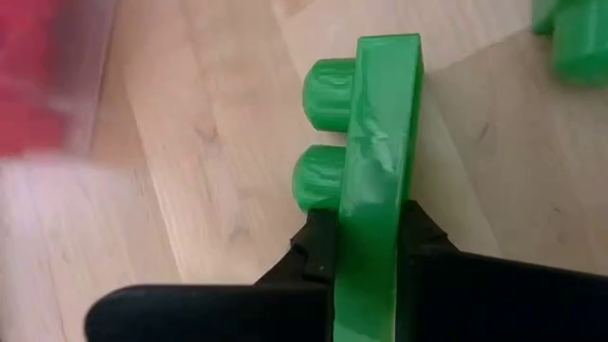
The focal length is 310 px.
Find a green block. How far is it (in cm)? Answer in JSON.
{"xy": [362, 189], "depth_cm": 8.7}
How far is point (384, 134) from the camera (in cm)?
8.5
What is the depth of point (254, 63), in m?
0.123
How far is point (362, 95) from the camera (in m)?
0.087
